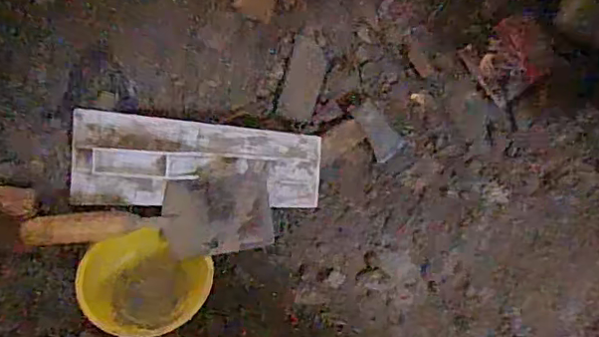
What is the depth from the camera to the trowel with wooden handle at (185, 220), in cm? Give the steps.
Opposite edges: (22, 239), (269, 204)
True size across the view ≈ 28.6 cm
Apparent size = sqrt((269 - 22)^2 + (239 - 204)^2) = 249 px
Focal length ≈ 560 px
Depth = focal length * true size / apparent size = 560 * 28.6 / 249 = 64.3 cm
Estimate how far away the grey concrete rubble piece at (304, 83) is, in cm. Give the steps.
Opposite edges: (315, 40), (292, 119)
True size across the view ≈ 10.5 cm
Apparent size = sqrt((315 - 292)^2 + (119 - 40)^2) = 82 px
Depth = focal length * true size / apparent size = 560 * 10.5 / 82 = 71.7 cm
